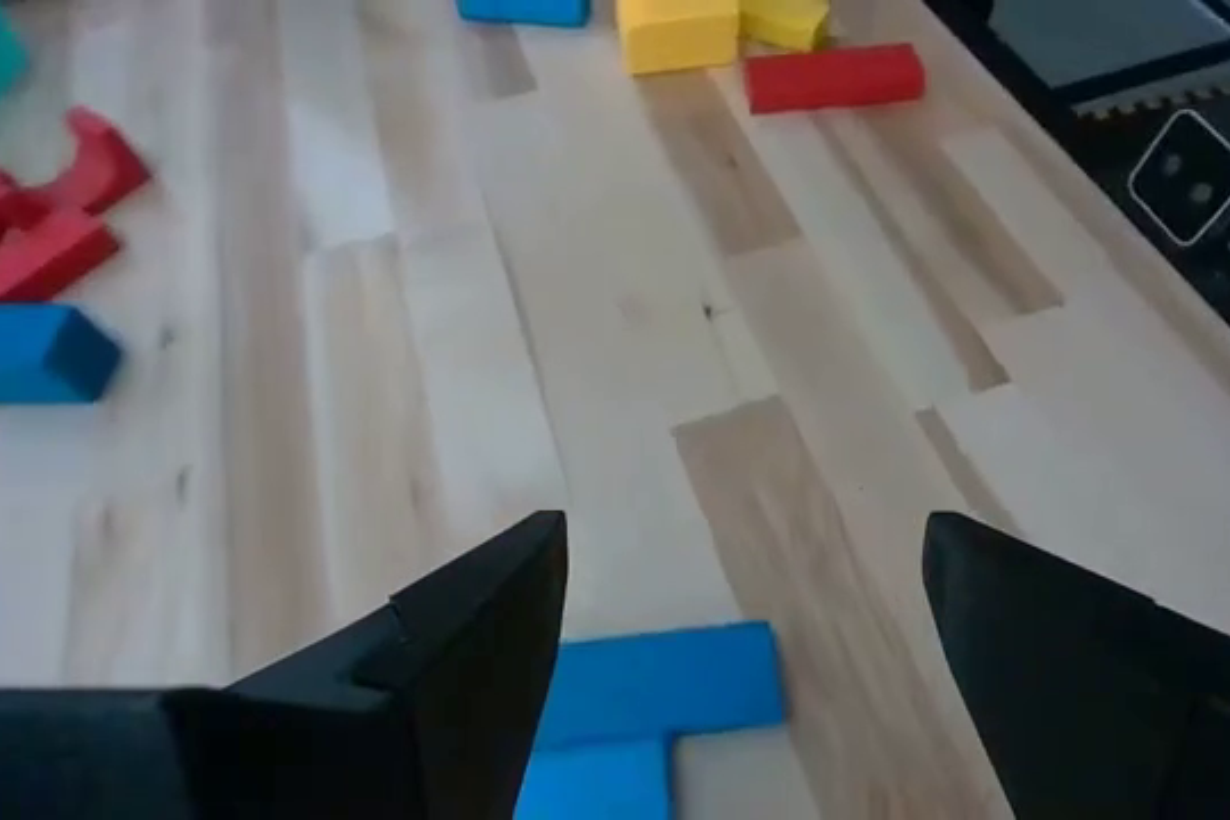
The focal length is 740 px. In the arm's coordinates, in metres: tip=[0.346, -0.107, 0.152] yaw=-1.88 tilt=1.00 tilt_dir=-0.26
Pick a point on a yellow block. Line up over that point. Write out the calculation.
Yellow block: at (684, 37)
Going straight down, the gripper lands at: (755, 765)
Error right in the image ≈ -0.018 m
Error up in the image ≈ 0.342 m
Image right, in the arm's axes = (cos(yaw), sin(yaw)) = (cos(-1.88), sin(-1.88)) = (-0.304, -0.953)
Image up, in the arm's axes = (-sin(yaw), cos(yaw)) = (0.953, -0.304)
Move = error right * image right + error up * image up = -0.018 * (-0.304, -0.953) + 0.342 * (0.953, -0.304) = (0.331, -0.087) m
Goal = tip + move = (0.346, -0.107) + (0.331, -0.087) = (0.677, -0.194) m
Length of the move = sqrt(0.331^2 + (-0.087)^2) = 0.342 m
Lined up before moving (within 0.02 m)? 0.342 >= 0.02, so no
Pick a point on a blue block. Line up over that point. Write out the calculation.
Blue block: at (30, 354)
Going straight down, the gripper lands at: (755, 765)
Error right in the image ≈ -0.264 m
Error up in the image ≈ 0.134 m
Image right, in the arm's axes = (cos(yaw), sin(yaw)) = (cos(-1.88), sin(-1.88)) = (-0.304, -0.953)
Image up, in the arm's axes = (-sin(yaw), cos(yaw)) = (0.953, -0.304)
Move = error right * image right + error up * image up = -0.264 * (-0.304, -0.953) + 0.134 * (0.953, -0.304) = (0.208, 0.211) m
Goal = tip + move = (0.346, -0.107) + (0.208, 0.211) = (0.554, 0.104) m
Length of the move = sqrt(0.208^2 + 0.211^2) = 0.296 m
Lined up before moving (within 0.02 m)? 0.296 >= 0.02, so no
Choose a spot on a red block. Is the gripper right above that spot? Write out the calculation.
Red block: at (871, 76)
Going straight down, the gripper lands at: (755, 765)
Error right in the image ≈ 0.077 m
Error up in the image ≈ 0.312 m
Image right, in the arm's axes = (cos(yaw), sin(yaw)) = (cos(-1.88), sin(-1.88)) = (-0.304, -0.953)
Image up, in the arm's axes = (-sin(yaw), cos(yaw)) = (0.953, -0.304)
Move = error right * image right + error up * image up = 0.077 * (-0.304, -0.953) + 0.312 * (0.953, -0.304) = (0.274, -0.168) m
Goal = tip + move = (0.346, -0.107) + (0.274, -0.168) = (0.620, -0.275) m
Length of the move = sqrt(0.274^2 + (-0.168)^2) = 0.321 m
Lined up (within 0.02 m)? 0.321 >= 0.02, so no
